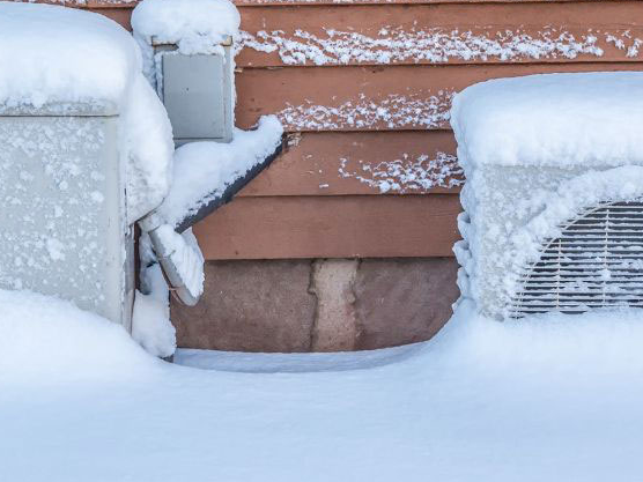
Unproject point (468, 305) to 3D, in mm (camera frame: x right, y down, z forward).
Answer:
(354, 156, 3487)

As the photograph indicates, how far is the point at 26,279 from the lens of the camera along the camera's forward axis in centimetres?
335

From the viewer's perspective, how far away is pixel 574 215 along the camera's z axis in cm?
335

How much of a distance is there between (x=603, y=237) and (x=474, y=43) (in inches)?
39.7

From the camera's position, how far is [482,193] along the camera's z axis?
11.1 ft

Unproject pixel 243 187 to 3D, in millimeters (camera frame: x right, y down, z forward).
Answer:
(-226, -153, 4198)

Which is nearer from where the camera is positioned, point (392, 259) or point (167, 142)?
point (167, 142)

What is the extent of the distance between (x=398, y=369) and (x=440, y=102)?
3.61ft

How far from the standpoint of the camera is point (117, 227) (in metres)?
3.37

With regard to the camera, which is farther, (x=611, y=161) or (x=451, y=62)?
(x=451, y=62)

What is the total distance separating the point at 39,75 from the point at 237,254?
113 centimetres

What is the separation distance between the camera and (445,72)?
13.8ft

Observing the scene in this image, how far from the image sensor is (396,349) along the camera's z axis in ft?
13.3

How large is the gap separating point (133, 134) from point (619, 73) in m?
1.23

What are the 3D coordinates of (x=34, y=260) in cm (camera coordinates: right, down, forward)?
(-67, 5, 334)

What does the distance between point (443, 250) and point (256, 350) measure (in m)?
0.64

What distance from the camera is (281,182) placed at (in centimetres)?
423

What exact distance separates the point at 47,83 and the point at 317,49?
1089mm

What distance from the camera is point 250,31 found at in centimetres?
415

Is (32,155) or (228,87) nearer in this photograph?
(32,155)

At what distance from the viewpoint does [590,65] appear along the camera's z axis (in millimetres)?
4234
